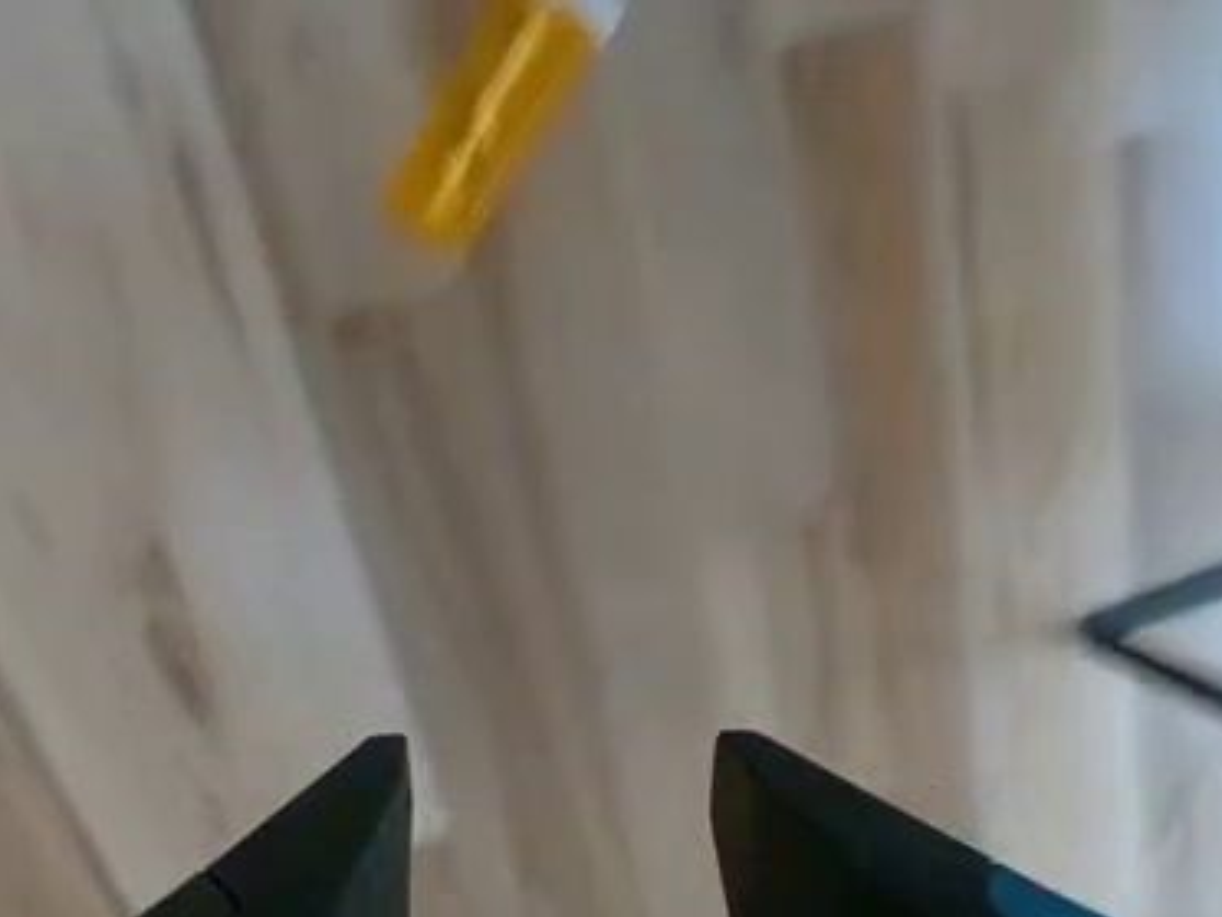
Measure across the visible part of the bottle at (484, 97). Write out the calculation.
Physical span ≈ 2.4 cm
Endpoints: (451, 76), (540, 133)
Span in the image = √((540 − 451)² + (133 − 76)²) = 106 px
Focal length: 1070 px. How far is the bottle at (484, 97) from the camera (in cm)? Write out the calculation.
Distance = focal length × physical span ÷ span in the image = 1070 × 2.4 ÷ 106 = 24.2 cm
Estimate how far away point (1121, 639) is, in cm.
33.4
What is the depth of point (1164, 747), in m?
0.352
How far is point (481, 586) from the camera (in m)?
0.280
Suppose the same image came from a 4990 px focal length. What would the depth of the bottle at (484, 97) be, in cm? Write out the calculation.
Distance = focal length × physical span ÷ span in the image = 4990 × 2.4 ÷ 106 = 113.0 cm
